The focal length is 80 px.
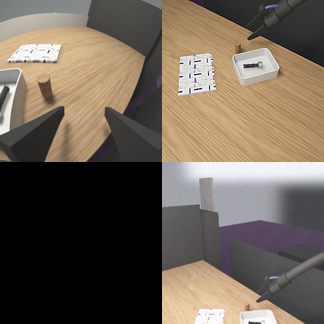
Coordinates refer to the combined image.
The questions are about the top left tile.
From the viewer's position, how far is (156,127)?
0.31 meters

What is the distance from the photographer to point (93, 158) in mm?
496

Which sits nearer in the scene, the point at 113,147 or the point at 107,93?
the point at 107,93

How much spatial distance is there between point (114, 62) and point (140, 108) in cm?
81.2

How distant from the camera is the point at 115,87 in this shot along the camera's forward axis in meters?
0.25

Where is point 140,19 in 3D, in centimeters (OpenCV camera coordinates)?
(54.1, -58.0, 47.1)

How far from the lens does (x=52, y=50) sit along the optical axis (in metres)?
0.32

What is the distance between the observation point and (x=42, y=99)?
0.584 ft

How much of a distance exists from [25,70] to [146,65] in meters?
1.02

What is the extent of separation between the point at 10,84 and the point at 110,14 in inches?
39.74

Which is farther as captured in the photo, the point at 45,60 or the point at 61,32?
the point at 61,32

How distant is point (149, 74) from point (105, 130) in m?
0.92

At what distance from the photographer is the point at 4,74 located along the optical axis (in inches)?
6.38

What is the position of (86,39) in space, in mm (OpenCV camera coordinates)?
(33, -282, 514)

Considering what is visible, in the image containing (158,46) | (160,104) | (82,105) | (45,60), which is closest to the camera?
(82,105)

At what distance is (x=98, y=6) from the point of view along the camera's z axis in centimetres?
67.8

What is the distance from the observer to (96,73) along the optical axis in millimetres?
279
